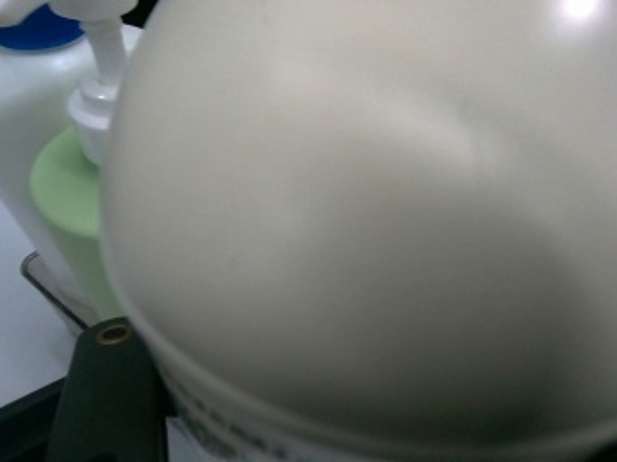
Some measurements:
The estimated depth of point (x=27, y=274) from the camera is 25.1 centimetres.
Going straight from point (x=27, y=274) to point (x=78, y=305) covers 4.3 centimetres.
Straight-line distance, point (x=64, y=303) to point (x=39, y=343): 9.2 centimetres.
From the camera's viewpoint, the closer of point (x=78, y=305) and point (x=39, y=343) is point (x=78, y=305).
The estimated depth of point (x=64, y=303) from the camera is 23.8 centimetres.
